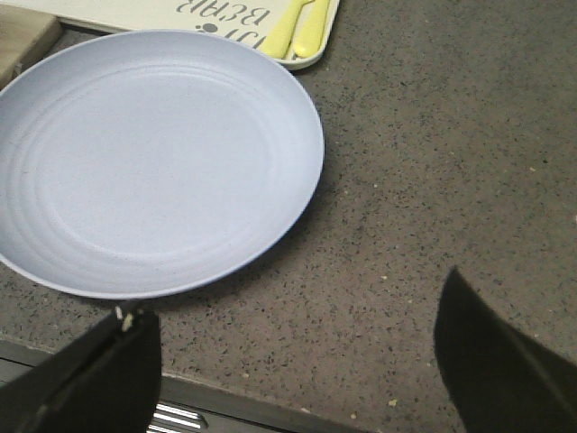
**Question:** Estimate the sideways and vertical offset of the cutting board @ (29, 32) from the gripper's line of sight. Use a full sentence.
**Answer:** To aim the arm at the cutting board @ (29, 32), jog it 213 mm to the left and 76 mm up.

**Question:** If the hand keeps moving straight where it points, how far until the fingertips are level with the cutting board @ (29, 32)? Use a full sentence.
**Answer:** To be level with the cutting board @ (29, 32), the gripper must still advance 290 mm.

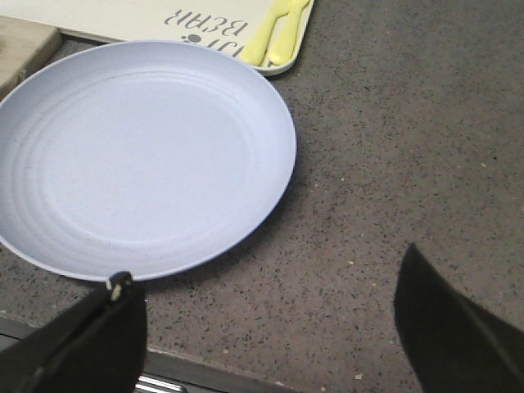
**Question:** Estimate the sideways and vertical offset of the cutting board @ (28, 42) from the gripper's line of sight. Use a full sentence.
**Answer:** To aim the arm at the cutting board @ (28, 42), jog it 214 mm to the left and 64 mm up.

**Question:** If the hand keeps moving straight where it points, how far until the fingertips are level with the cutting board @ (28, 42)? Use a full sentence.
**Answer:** To be level with the cutting board @ (28, 42), the gripper must still advance 291 mm.

